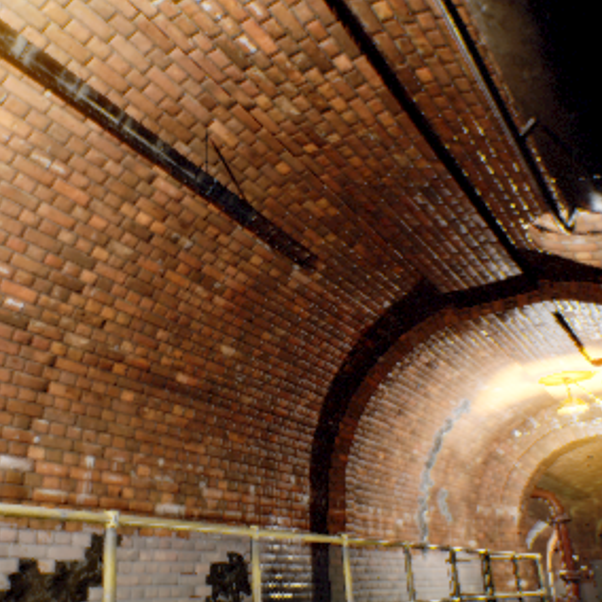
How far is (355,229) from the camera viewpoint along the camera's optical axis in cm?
613

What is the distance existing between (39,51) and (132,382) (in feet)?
9.06

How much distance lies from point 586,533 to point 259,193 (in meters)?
24.2

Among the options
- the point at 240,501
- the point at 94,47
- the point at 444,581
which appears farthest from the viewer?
the point at 444,581

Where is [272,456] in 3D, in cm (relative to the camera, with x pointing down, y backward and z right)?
(164, -700, -34)

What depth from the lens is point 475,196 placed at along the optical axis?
19.2 feet

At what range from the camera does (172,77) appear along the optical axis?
415 centimetres

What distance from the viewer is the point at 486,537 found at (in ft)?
41.2

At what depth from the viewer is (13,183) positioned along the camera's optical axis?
4.02m

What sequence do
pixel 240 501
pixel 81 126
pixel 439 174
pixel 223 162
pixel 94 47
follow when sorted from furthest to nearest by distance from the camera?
1. pixel 240 501
2. pixel 439 174
3. pixel 223 162
4. pixel 81 126
5. pixel 94 47

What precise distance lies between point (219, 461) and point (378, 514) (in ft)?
11.9

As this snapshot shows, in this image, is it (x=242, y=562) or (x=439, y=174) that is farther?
(x=242, y=562)

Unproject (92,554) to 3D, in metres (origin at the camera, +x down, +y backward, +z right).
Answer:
(1.83, -4.62, -1.51)

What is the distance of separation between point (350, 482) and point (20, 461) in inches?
181

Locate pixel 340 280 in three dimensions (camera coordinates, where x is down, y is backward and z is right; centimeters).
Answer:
(-17, -670, 33)

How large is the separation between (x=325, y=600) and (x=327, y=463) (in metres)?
1.52

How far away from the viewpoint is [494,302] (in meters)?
7.70

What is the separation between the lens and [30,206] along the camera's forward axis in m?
4.17

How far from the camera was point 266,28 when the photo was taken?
3.79 meters

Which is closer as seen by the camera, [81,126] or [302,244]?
[81,126]

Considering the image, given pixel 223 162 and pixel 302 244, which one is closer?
pixel 223 162

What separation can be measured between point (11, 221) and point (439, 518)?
29.5 feet

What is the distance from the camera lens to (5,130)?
151 inches
